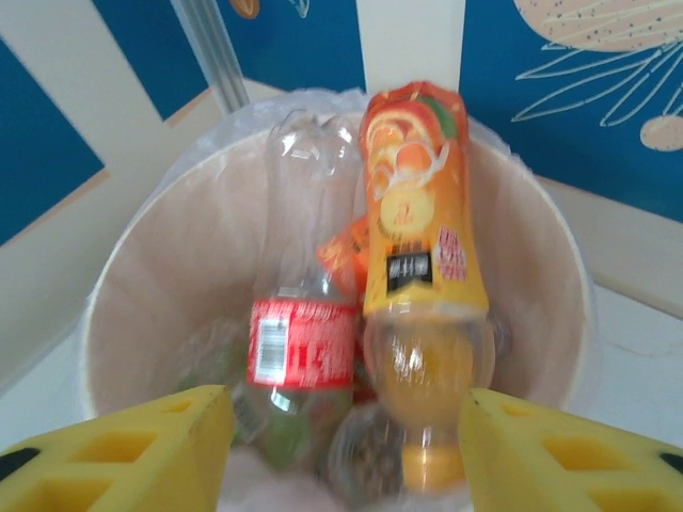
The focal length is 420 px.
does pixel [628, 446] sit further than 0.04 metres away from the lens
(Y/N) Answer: Y.
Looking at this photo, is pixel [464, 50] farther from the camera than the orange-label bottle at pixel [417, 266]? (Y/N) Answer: Y.
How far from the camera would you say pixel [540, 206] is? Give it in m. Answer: 0.230
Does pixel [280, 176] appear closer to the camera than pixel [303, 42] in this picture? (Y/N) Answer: Y.
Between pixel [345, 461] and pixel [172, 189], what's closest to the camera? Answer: pixel [345, 461]
